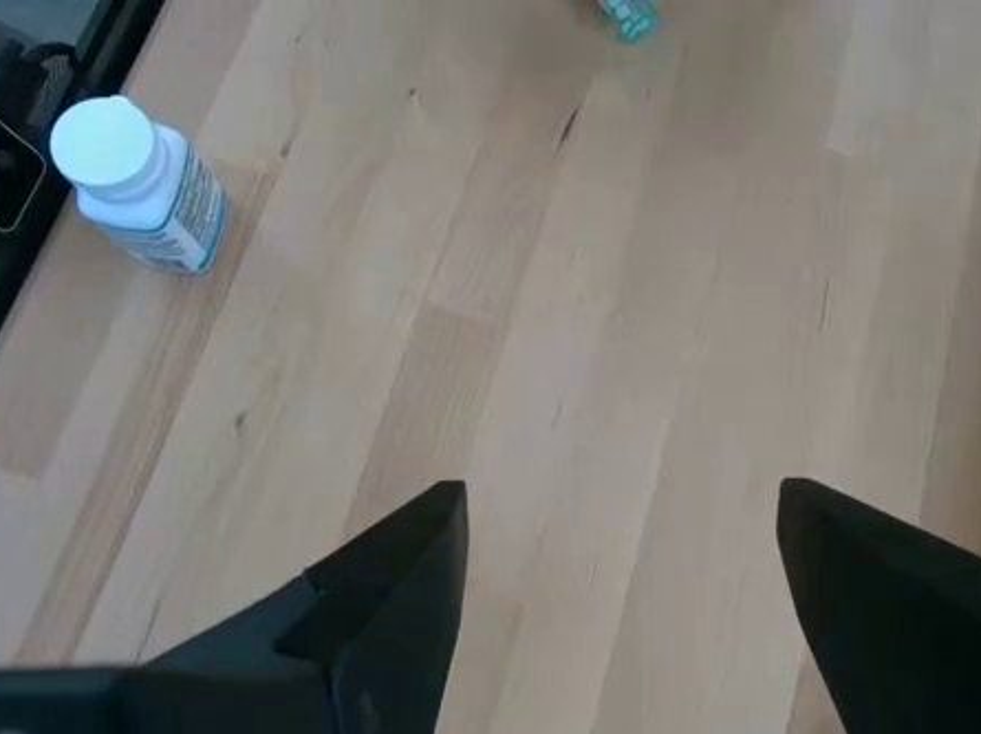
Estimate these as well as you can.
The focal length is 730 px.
From the current fingertip position, the white cap seen at x=106, y=133 is reached by moving 197 mm left, 53 mm up and 214 mm forward.
The axial distance from the jaws to the white bottle seen at x=151, y=190 is 219 mm.
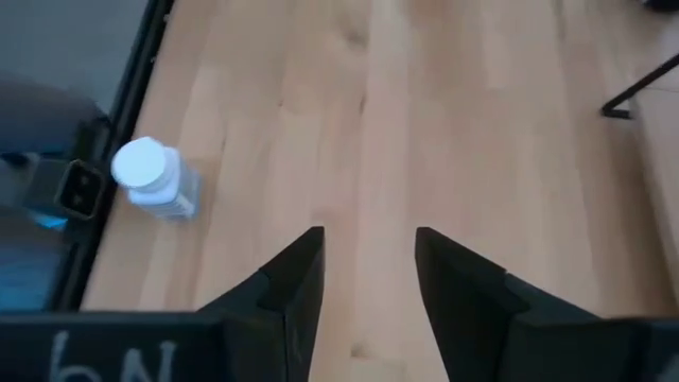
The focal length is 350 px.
The axial distance from the jaws to the white bottle seen at x=152, y=171 is 150 mm.
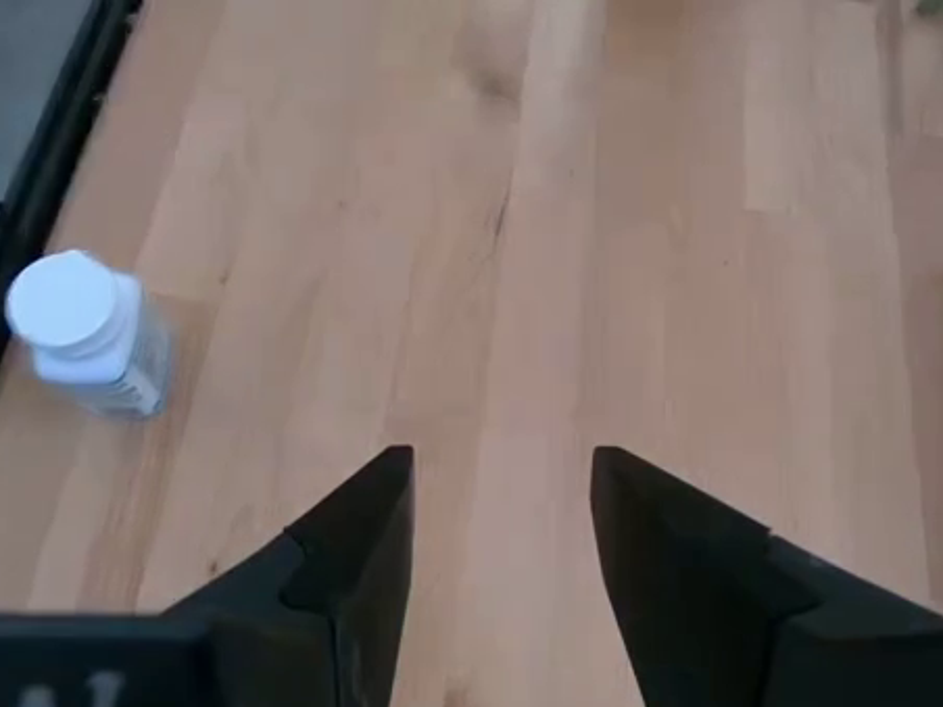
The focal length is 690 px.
The axial distance from the jaws to the white bottle seen at x=82, y=315 is 153 mm.
